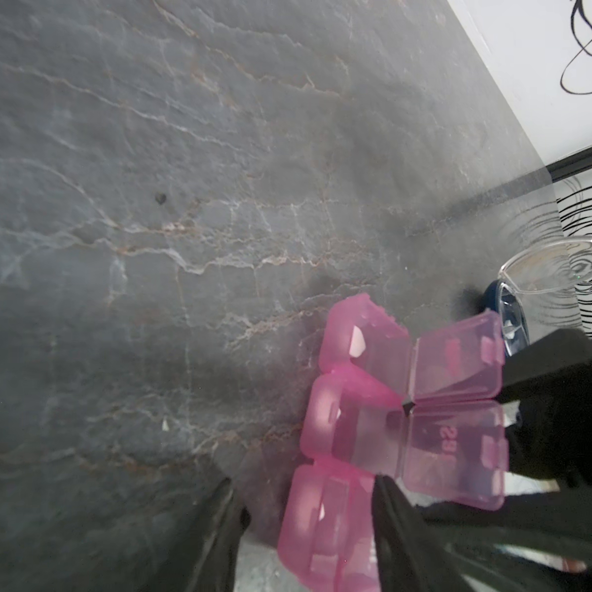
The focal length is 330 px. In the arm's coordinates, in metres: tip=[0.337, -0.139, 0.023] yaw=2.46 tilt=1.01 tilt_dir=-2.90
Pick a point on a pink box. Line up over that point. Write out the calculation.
Pink box: pixel (352, 425)
Where the gripper would land: (266, 477)
Offset right in the picture ≈ 0.020 m
Offset up in the picture ≈ 0.015 m
Picture right, in the arm's axes = (cos(yaw), sin(yaw)) = (cos(2.46), sin(2.46)) = (-0.777, 0.630)
Picture up, in the arm's axes = (-sin(yaw), cos(yaw)) = (-0.630, -0.777)
Move = offset right × picture right + offset up × picture up = 0.020 × (-0.777, 0.630) + 0.015 × (-0.630, -0.777) = (-0.025, 0.001) m
Target = tip + move = (0.337, -0.139) + (-0.025, 0.001) = (0.312, -0.138) m
Length of the move = √((-0.025)² + 0.001²) = 0.025 m
Lined up to begin with (within 0.02 m)? 0.025 ≥ 0.02, so no
